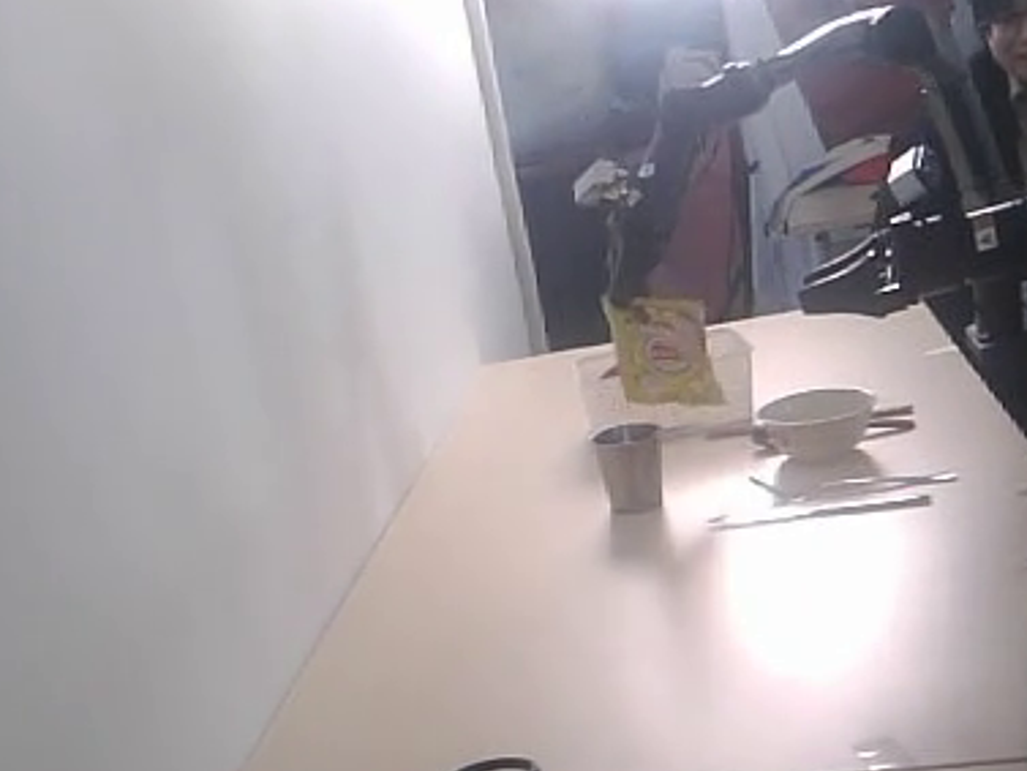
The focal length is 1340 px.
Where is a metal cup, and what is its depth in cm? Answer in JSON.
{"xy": [630, 469], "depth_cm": 128.2}
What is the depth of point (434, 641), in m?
1.08
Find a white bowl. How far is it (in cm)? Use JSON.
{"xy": [813, 418], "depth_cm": 138.1}
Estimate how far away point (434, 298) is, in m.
1.52
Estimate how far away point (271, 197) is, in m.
1.06
